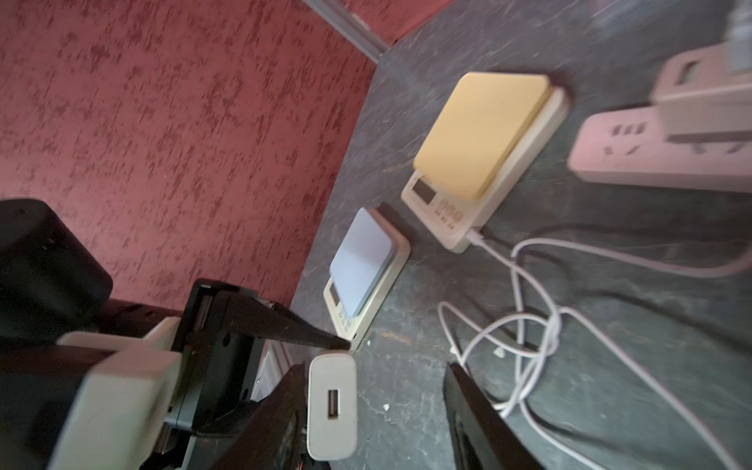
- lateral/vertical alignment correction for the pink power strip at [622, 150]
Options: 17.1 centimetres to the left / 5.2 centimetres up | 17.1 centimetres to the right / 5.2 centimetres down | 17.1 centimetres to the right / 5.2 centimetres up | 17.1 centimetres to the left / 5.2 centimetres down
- 17.1 centimetres to the right / 5.2 centimetres up
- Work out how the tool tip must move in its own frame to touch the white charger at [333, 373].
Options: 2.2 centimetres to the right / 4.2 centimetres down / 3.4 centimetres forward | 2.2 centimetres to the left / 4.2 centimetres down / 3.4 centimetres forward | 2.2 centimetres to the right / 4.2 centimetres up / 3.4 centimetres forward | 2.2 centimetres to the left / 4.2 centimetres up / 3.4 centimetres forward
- 2.2 centimetres to the left / 4.2 centimetres down / 3.4 centimetres forward
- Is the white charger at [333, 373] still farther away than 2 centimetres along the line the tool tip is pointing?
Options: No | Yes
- Yes
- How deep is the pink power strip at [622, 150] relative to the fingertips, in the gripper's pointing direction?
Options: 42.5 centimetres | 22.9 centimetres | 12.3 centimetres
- 12.3 centimetres
